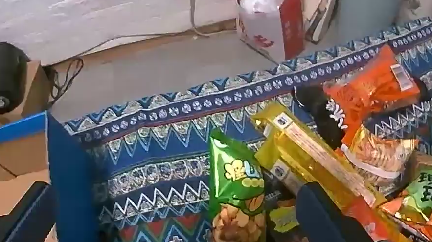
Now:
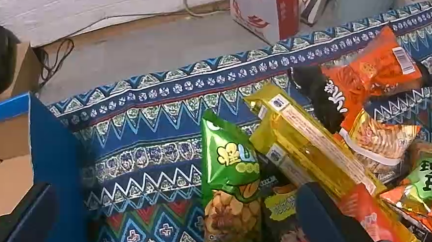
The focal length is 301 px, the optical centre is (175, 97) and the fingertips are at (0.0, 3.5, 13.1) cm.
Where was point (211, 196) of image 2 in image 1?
[219, 210]
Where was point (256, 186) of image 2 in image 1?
[261, 200]
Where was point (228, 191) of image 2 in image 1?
[234, 204]
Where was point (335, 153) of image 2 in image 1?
[336, 168]
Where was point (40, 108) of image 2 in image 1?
[57, 126]
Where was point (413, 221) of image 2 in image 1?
[412, 231]
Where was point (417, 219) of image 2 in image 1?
[415, 229]
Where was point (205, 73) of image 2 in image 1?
[213, 94]
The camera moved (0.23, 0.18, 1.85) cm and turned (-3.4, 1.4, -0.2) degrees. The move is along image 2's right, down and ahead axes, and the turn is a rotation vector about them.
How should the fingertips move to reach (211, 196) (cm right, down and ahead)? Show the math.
In image 1: (219, 210)
Lens distortion: small
Without the rotation = (219, 210) rotated by (3.4, -1.4, 0.2) degrees = (210, 190)
Shift in y = 190 - 196 = -6 px, too small to triangulate
Estimated depth ≈ 26.2 cm
Right of the camera ≈ 3.4 cm
Down from the camera ≈ 9.1 cm
From the fingertips = (right, down, depth) - fingertips = (3.4, 9.1, 26.2) - (0.0, 3.5, 13.1) = (3.4, 5.6, 13.1) cm
Between the fingers? no
